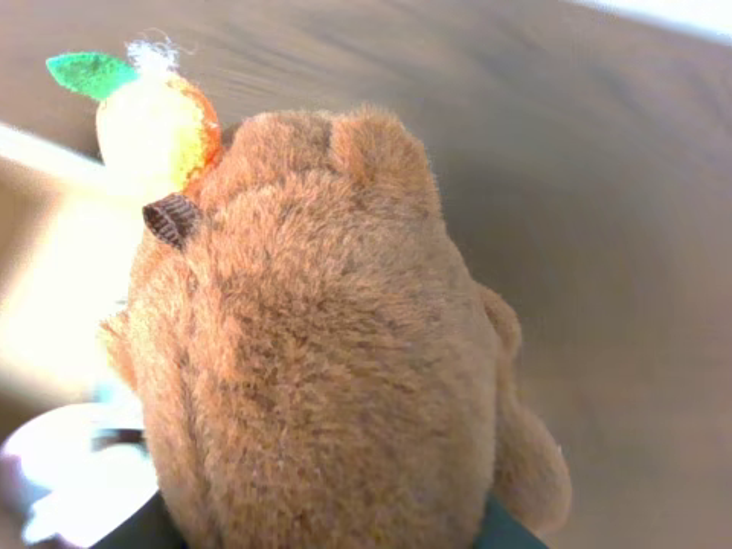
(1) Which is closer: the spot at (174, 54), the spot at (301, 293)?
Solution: Going with the spot at (301, 293).
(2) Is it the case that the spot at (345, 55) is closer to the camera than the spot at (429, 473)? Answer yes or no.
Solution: No.
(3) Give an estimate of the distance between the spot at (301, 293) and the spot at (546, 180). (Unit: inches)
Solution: Around 13.6 in.
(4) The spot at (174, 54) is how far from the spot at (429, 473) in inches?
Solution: Approximately 15.9 in.
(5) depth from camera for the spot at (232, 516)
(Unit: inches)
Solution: 2.4 in, roughly.
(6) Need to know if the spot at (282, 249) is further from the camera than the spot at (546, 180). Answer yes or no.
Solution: No.
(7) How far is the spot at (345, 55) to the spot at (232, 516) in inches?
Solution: Somewhere around 15.2 in.
